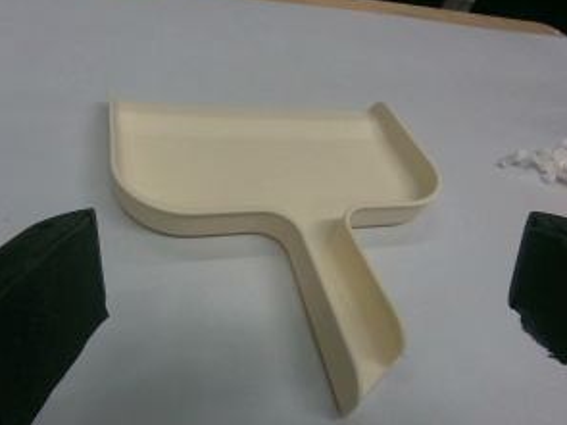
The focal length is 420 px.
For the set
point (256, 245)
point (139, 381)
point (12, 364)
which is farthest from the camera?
point (256, 245)

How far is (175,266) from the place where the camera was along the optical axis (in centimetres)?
17.4

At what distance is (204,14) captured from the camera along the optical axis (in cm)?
34.5

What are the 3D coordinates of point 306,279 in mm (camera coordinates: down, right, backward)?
(28, 9, -176)

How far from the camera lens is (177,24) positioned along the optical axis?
0.321 meters

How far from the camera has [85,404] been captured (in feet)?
0.430

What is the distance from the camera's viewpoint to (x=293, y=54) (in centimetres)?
33.4

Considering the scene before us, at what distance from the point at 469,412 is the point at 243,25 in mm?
316

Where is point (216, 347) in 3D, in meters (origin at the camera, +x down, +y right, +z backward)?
(0.050, -0.025, -0.156)

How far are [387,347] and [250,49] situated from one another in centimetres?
24.8

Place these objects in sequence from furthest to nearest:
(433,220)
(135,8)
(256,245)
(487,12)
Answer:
1. (487,12)
2. (135,8)
3. (433,220)
4. (256,245)

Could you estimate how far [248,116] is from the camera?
255mm

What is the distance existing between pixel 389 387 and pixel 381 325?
0.023m

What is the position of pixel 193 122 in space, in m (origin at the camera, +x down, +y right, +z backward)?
(-0.052, -0.053, -0.240)

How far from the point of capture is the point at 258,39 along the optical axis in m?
0.336

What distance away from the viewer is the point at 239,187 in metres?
0.213

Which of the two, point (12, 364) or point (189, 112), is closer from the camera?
point (12, 364)

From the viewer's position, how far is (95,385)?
0.136m

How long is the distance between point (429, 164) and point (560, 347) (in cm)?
17.7

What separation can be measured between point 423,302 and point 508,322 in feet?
0.140

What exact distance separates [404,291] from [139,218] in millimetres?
126

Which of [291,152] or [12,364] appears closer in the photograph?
[12,364]

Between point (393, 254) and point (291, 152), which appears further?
point (291, 152)
